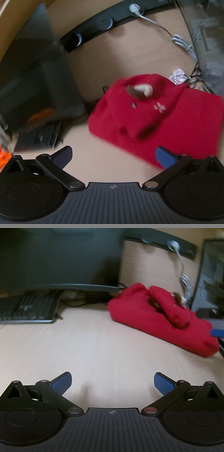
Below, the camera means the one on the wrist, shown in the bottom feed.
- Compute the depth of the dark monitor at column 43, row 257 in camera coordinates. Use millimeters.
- It's 300 mm away.
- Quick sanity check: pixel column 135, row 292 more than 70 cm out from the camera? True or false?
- false
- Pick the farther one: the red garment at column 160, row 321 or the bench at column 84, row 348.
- The red garment, by depth.
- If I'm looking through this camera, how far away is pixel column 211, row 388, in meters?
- 0.071 m, roughly.
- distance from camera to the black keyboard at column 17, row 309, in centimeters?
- About 32.7 cm.
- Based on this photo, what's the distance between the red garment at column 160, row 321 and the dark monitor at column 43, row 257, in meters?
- The distance is about 0.412 m.
